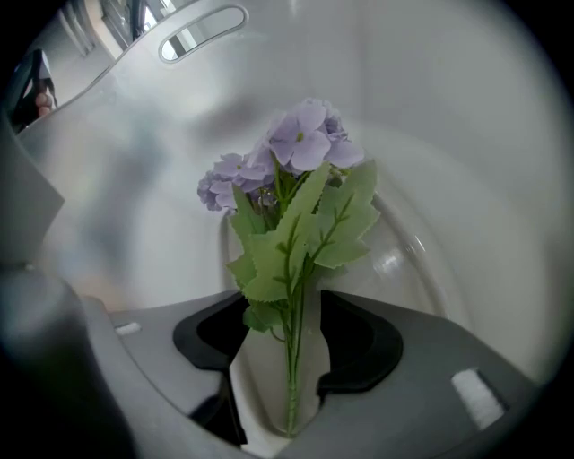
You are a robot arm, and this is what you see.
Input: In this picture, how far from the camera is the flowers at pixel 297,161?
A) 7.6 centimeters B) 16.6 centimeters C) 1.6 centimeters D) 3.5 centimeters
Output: A)
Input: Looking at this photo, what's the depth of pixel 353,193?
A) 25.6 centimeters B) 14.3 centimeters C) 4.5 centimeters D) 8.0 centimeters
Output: D)
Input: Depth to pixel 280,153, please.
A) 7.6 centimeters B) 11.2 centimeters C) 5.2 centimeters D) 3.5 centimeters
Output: A)
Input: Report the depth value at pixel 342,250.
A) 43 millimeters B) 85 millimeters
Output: B)
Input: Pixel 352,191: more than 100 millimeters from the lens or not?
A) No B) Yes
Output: A)
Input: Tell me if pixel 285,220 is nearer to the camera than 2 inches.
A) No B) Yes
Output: A)
